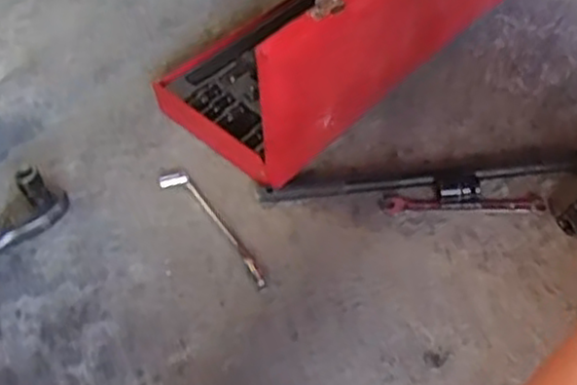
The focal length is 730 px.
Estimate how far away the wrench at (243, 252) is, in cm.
70.0
